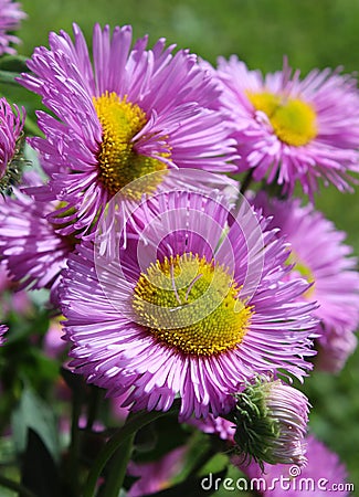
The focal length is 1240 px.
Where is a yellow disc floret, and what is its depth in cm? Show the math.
Position in the image: (191, 305)
Endpoints: (138, 279), (245, 332)
Apparent size = √((245 − 138)² + (332 − 279)²) = 119 px
True size ≈ 1.8 cm
Distance from the camera = focal length × true size ÷ apparent size = 1240 × 1.8 ÷ 119 = 18.8 cm
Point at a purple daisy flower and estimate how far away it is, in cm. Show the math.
Position in the image: (185, 306)
Endpoints: (65, 317), (310, 304)
Apparent size = √((310 − 65)² + (317 − 304)²) = 245 px
True size ≈ 3.7 cm
Distance from the camera = focal length × true size ÷ apparent size = 1240 × 3.7 ÷ 245 = 18.7 cm
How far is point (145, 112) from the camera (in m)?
0.206
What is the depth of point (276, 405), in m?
0.181
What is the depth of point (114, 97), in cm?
20.4
